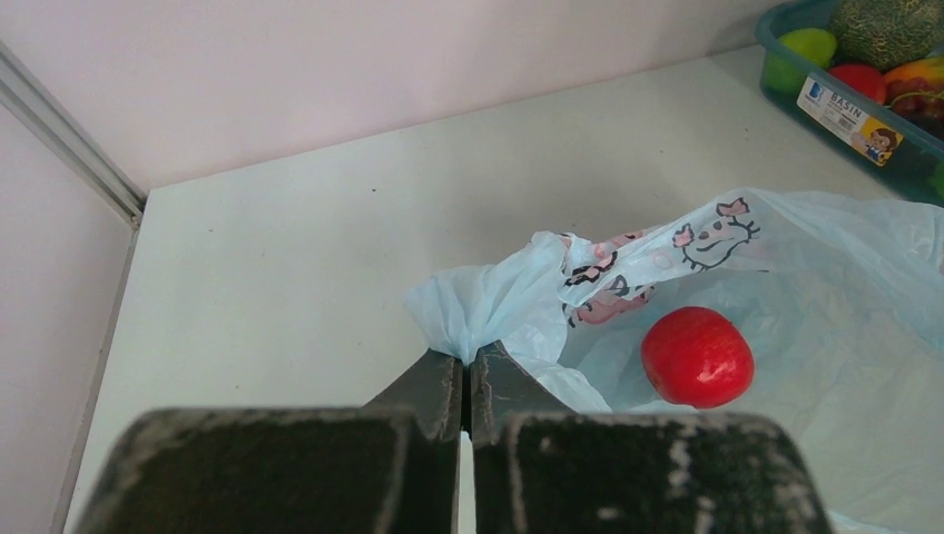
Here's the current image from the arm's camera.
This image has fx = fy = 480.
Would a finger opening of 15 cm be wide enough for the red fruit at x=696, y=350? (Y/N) Y
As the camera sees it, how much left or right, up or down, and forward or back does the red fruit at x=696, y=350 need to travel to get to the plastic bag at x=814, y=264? 6.5 cm to the right; 6.3 cm up; 3.1 cm back
